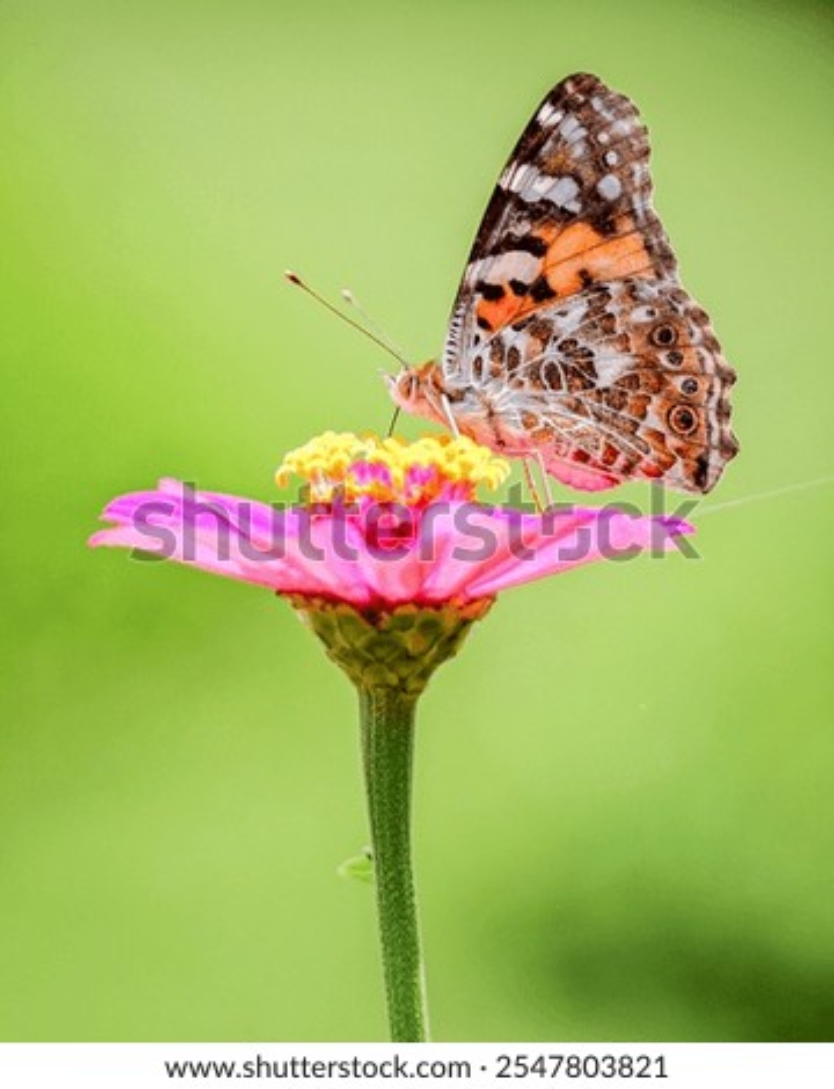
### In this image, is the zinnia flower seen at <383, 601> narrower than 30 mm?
no

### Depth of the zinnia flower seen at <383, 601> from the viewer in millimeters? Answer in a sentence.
From the lens, the zinnia flower seen at <383, 601> is about 214 mm away.

